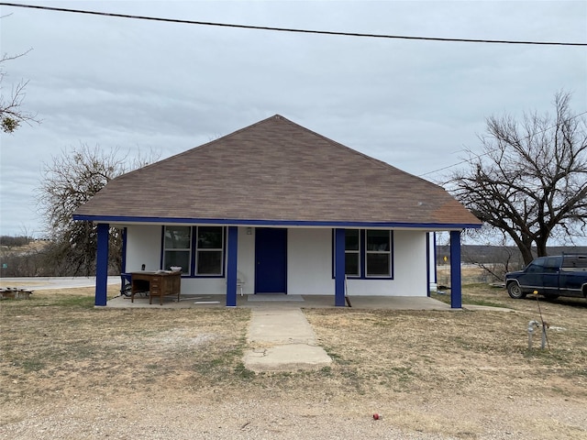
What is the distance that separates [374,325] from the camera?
9281 millimetres

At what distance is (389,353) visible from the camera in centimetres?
693

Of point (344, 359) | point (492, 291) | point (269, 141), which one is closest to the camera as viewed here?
point (344, 359)

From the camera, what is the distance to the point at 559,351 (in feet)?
24.2

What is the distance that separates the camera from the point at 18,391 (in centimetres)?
495

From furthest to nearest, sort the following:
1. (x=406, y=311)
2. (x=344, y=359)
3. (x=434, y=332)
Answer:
(x=406, y=311) > (x=434, y=332) > (x=344, y=359)

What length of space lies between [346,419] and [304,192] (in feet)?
29.8

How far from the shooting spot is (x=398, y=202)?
41.9 feet

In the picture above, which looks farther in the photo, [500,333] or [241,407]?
[500,333]

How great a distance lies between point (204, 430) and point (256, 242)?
10194 millimetres

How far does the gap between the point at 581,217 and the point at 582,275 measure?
322 inches

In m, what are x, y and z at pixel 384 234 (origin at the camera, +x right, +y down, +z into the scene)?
(3.03, 0.47, 14.41)

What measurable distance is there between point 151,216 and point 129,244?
340cm

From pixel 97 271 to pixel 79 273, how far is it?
19.1 meters

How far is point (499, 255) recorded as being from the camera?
83.7ft

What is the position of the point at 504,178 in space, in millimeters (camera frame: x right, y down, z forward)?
(10545, -2082, 21656)

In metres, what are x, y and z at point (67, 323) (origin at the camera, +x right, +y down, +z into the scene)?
(-4.80, 2.19, 9.22)

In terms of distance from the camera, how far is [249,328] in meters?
8.68

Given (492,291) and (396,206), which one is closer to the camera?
(396,206)

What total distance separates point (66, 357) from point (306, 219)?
21.7ft

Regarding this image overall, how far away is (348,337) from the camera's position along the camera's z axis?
802cm

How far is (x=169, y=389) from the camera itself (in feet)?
16.8

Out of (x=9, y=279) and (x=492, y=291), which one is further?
(x=9, y=279)
